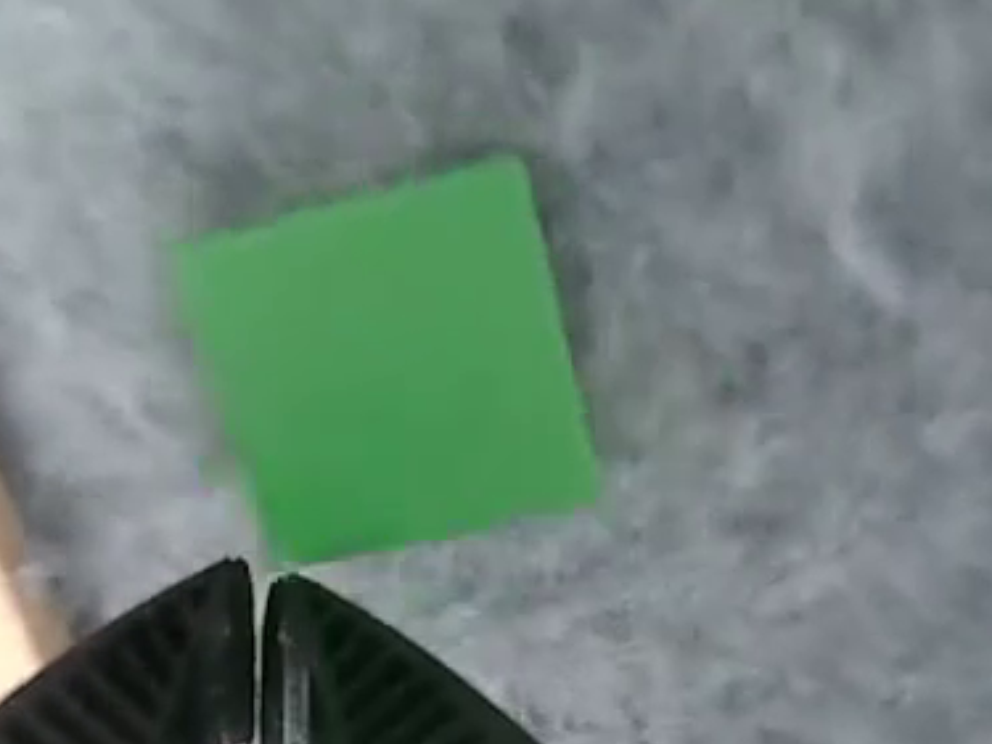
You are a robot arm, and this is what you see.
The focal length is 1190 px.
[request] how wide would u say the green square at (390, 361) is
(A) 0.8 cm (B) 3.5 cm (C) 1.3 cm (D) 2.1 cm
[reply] (B) 3.5 cm
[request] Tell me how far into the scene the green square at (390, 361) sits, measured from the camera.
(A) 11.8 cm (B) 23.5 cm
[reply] (A) 11.8 cm
